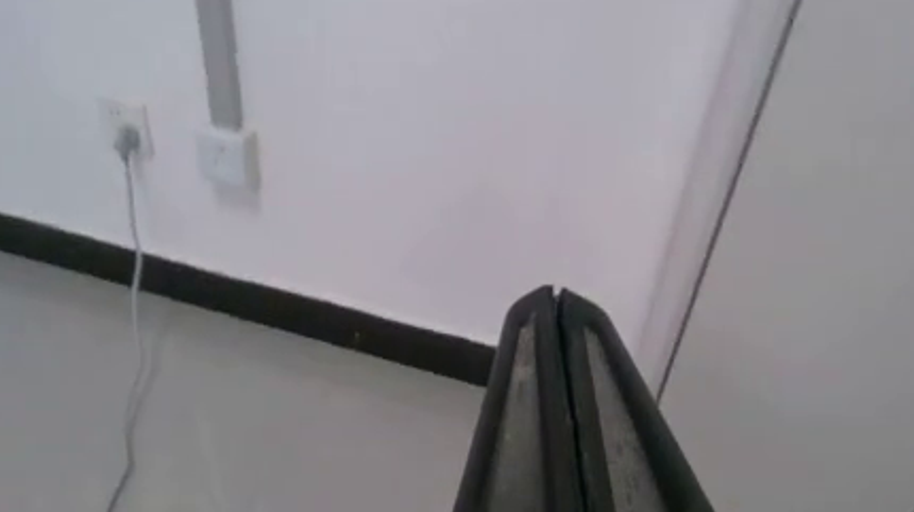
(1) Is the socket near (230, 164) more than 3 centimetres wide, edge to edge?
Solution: Yes.
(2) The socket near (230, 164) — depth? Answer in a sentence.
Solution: I'd say 63.5 centimetres.
